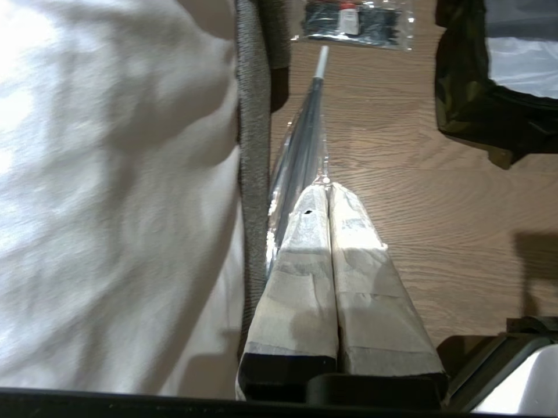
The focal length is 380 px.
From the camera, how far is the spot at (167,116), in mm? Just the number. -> 187
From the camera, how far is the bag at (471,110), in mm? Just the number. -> 556
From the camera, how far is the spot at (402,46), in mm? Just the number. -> 694
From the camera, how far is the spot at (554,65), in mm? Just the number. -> 651
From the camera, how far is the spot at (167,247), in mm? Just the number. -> 175
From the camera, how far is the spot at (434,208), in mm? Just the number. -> 641
